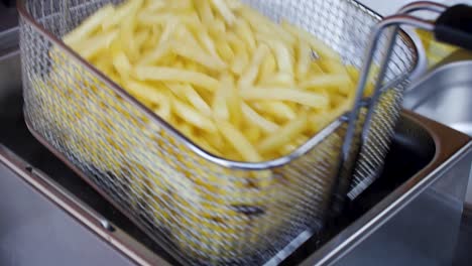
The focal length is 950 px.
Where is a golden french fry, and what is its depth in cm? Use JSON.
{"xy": [285, 96], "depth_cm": 76.2}
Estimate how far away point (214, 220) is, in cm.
71.6
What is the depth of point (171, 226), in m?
0.750
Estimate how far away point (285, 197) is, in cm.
72.3
